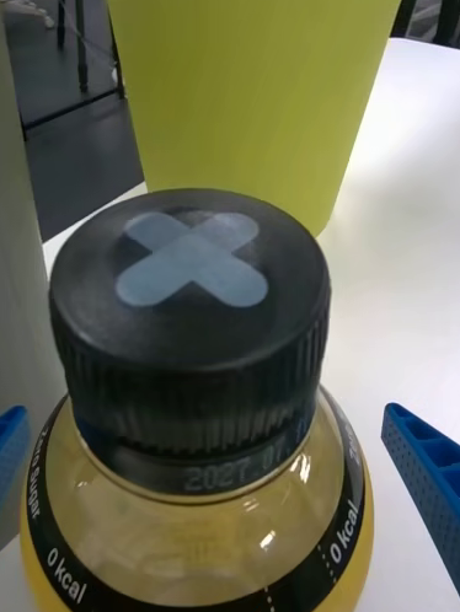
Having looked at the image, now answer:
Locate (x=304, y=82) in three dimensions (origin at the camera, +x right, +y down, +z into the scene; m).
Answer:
(0.042, -0.127, 0.269)

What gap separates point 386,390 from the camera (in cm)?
29.1

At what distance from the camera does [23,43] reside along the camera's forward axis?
9.805ft

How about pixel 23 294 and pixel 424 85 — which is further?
pixel 424 85

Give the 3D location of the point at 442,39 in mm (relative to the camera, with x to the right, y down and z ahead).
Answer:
(590, -741, 1321)

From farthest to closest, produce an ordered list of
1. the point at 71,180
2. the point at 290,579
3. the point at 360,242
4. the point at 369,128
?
the point at 71,180 → the point at 369,128 → the point at 360,242 → the point at 290,579

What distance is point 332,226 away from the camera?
1.319 ft

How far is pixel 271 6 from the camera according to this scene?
0.232 m

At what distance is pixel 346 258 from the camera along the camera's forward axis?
375 millimetres

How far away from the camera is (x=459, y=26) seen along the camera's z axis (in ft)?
4.322

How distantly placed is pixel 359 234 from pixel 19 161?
30.4 cm

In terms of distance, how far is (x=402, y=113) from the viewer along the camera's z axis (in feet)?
1.842

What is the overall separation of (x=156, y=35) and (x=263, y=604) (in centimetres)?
26.7

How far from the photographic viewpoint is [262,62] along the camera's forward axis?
255 mm

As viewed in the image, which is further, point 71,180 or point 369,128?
point 71,180

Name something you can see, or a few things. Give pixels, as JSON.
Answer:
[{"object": "bottle", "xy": [197, 462]}]

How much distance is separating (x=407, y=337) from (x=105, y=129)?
2.189 m

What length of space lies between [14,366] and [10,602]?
4.45 inches
